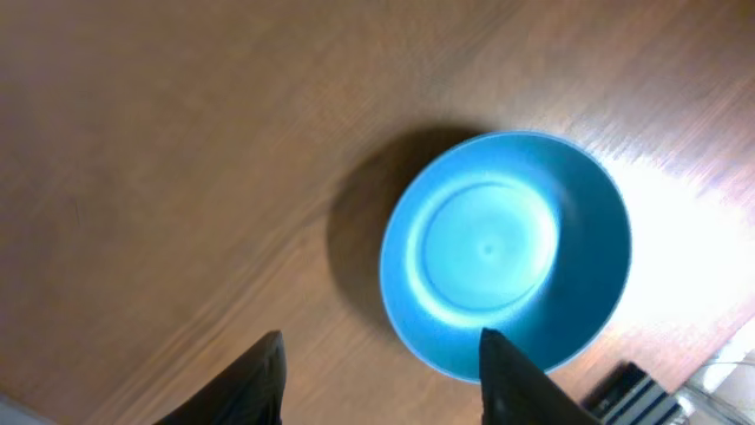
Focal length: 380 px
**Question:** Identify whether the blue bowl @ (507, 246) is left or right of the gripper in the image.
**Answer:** That's right.

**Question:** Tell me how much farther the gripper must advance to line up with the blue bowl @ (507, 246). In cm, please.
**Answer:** 22.2 centimeters or so.

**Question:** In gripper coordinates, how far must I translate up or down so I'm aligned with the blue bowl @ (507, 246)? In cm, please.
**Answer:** It's 9.6 centimeters down in the gripper's frame.

